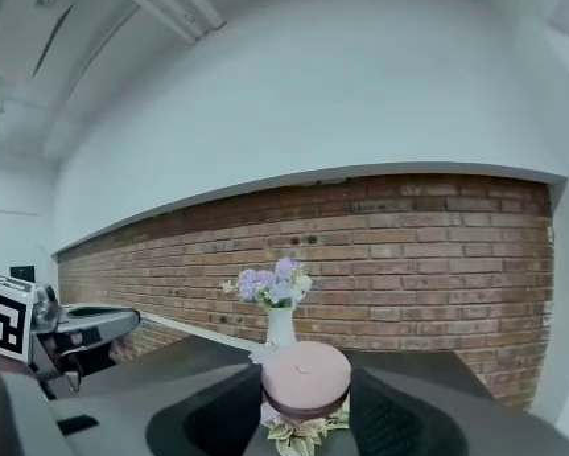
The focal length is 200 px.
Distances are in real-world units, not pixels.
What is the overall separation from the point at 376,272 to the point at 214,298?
763 mm

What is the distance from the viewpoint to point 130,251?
131.5 centimetres

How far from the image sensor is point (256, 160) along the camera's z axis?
794 mm

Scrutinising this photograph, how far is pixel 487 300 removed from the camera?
1.574 ft

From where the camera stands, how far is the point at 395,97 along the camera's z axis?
24.47 inches

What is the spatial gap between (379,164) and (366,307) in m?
0.506

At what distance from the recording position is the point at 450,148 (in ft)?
1.709

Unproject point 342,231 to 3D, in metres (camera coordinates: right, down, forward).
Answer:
(0.221, 0.011, 0.744)

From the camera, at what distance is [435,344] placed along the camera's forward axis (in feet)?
1.726

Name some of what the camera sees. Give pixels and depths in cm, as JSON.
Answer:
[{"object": "pink case", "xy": [305, 380], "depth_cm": 8.0}]

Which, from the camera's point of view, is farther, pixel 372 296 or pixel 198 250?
pixel 198 250

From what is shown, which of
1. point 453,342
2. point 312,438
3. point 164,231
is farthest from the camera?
point 164,231

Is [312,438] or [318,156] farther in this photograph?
[318,156]

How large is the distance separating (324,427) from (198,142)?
1.176 m

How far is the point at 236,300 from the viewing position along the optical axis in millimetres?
875

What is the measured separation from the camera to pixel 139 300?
1.201 metres

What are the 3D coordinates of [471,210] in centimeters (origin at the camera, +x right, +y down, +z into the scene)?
(68.3, -9.8, 56.7)

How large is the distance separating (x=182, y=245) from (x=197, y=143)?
53.9 cm
